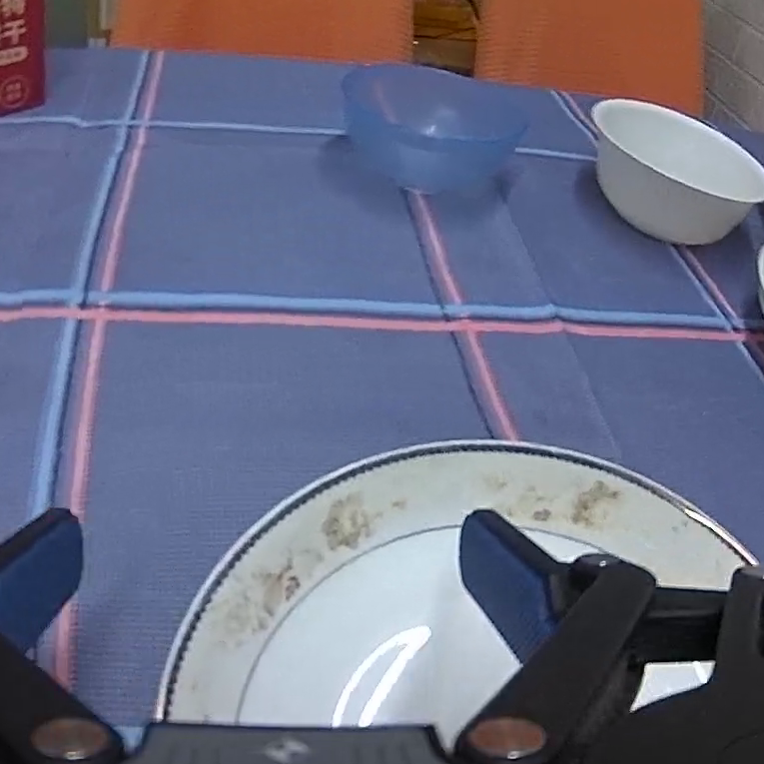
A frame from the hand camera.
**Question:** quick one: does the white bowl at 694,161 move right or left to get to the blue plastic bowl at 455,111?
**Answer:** left

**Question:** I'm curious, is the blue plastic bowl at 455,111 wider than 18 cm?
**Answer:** no

